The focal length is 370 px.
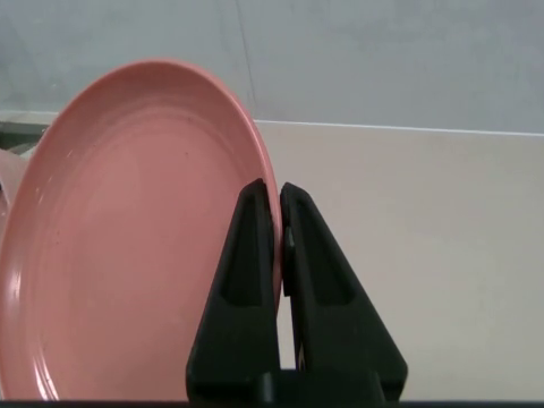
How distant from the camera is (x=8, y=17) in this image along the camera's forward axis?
0.95 meters

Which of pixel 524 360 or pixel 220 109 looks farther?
pixel 524 360

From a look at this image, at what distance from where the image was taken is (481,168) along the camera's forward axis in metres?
0.56

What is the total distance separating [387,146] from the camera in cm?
65.2

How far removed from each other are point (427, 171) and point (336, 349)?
1.832 feet

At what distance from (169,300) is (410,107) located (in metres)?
0.65

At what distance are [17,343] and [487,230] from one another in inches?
19.15

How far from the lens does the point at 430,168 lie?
58.3 cm

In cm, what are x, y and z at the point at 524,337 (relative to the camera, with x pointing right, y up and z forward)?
(23.2, -12.3, 35.4)

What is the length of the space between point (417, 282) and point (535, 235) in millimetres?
157

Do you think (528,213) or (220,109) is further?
(528,213)

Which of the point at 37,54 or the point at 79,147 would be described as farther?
the point at 37,54

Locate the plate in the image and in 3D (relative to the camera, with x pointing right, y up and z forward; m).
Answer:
[126, 238], at (-0.067, -0.016, 0.164)

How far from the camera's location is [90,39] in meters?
0.89

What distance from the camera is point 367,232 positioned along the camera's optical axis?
49.3 centimetres

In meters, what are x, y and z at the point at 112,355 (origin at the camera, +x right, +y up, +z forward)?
(-0.069, -0.065, 0.154)

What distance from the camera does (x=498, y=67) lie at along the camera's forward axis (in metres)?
0.59

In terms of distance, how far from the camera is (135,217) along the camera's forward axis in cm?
16.3
